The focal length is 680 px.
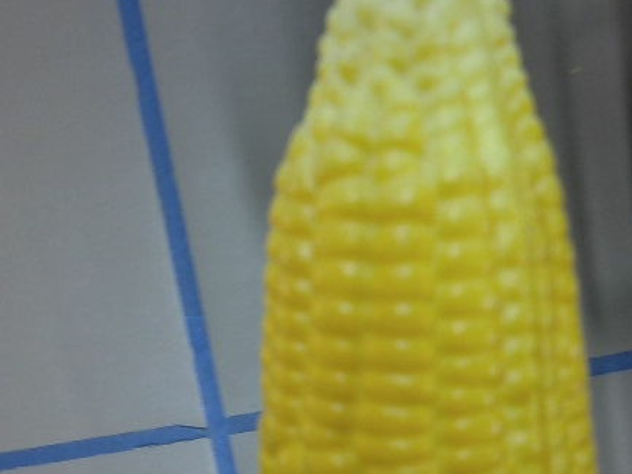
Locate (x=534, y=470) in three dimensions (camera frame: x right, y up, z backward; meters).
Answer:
(0.032, -0.035, -0.097)

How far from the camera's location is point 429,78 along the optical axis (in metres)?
0.095

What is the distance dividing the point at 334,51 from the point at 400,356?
0.044 meters

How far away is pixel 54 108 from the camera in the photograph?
328 mm

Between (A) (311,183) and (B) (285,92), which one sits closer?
(A) (311,183)

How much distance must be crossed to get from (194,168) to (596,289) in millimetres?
208

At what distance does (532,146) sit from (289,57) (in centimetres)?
23.2

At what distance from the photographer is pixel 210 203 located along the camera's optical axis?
33.2cm

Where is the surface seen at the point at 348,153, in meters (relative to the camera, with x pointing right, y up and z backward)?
(0.004, 0.012, -0.095)

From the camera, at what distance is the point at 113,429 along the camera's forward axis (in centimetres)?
35.3

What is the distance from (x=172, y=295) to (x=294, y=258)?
25.2cm

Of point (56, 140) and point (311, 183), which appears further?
point (56, 140)

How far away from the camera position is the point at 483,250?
9.5 cm

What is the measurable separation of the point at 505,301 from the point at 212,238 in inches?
9.92

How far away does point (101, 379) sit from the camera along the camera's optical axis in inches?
13.74

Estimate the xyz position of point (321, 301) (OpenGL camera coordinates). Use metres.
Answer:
(0.001, -0.009, -0.096)

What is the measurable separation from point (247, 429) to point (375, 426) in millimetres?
270

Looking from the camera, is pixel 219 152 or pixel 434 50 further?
pixel 219 152

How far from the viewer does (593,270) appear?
332 mm

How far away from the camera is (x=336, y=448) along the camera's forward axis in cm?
9.6

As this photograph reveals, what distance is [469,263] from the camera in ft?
0.308
